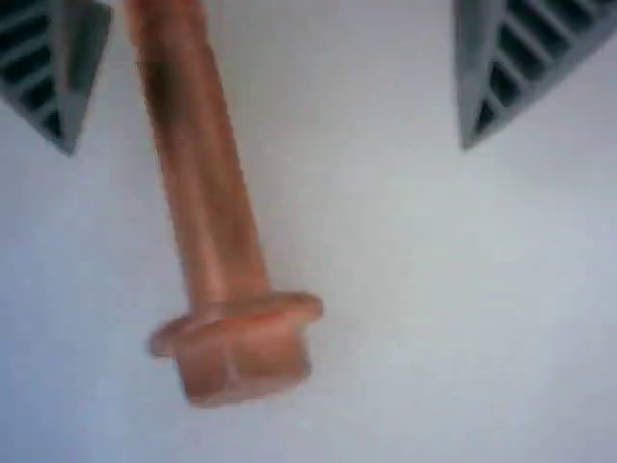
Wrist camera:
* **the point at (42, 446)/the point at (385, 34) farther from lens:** point at (42, 446)
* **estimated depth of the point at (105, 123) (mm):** 126
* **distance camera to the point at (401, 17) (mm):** 113
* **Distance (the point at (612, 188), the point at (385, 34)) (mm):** 76
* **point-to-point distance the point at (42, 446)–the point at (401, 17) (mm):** 185
